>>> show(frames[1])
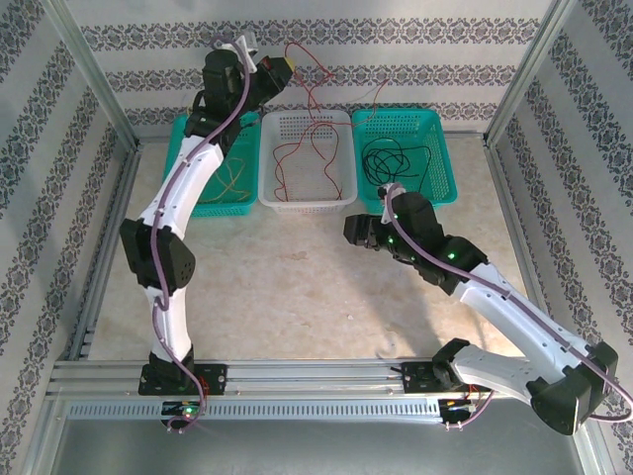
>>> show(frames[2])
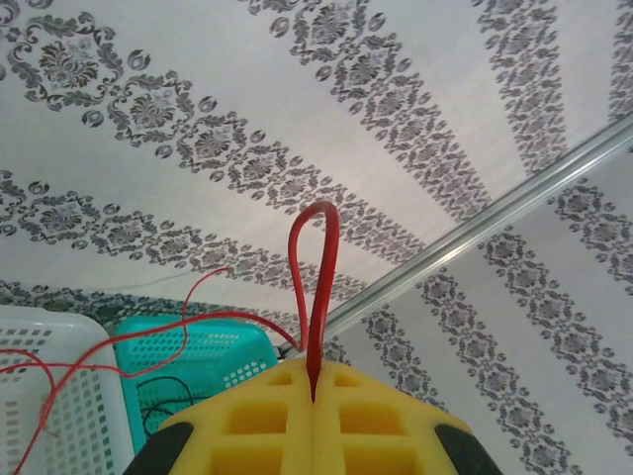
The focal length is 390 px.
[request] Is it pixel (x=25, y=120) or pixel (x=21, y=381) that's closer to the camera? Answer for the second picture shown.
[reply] pixel (x=25, y=120)
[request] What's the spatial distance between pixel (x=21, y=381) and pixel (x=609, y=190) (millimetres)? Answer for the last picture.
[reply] 833
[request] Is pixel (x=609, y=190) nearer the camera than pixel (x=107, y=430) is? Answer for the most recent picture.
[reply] no
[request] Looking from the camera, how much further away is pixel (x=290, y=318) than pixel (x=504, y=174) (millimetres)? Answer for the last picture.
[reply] 145
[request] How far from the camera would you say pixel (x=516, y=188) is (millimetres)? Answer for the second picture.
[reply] 662
